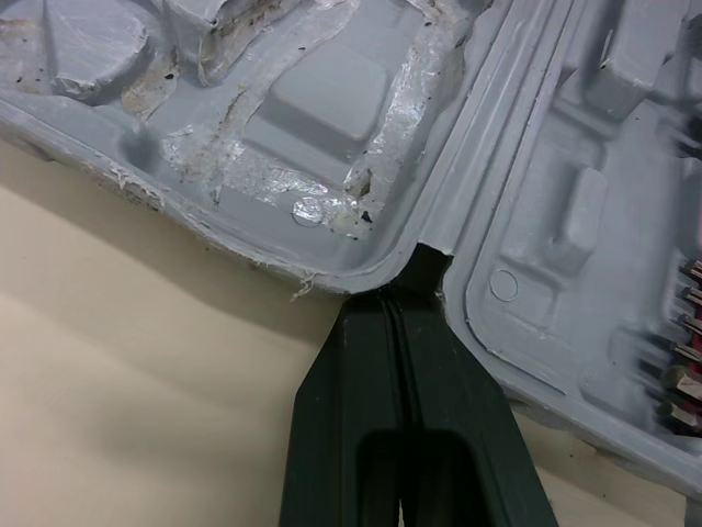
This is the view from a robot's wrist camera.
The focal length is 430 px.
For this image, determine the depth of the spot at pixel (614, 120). 0.128 m.
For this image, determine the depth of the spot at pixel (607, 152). 0.127 m.
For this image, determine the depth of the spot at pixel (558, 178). 0.116 m.
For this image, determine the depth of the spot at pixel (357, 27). 0.125 m.
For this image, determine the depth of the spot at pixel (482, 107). 0.099 m.
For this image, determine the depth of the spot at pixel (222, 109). 0.106 m.
